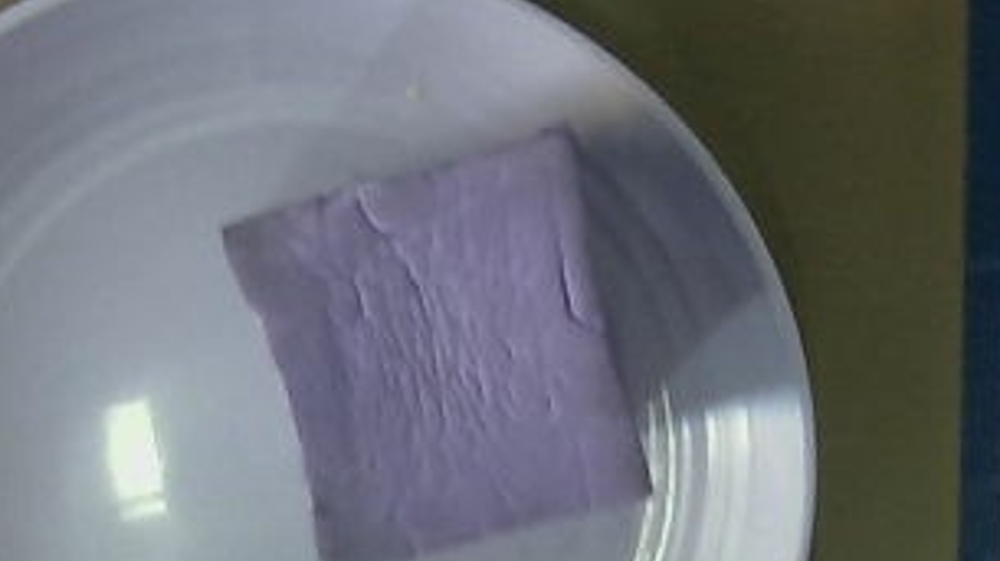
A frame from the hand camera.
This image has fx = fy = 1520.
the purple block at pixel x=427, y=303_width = 0.052 metres
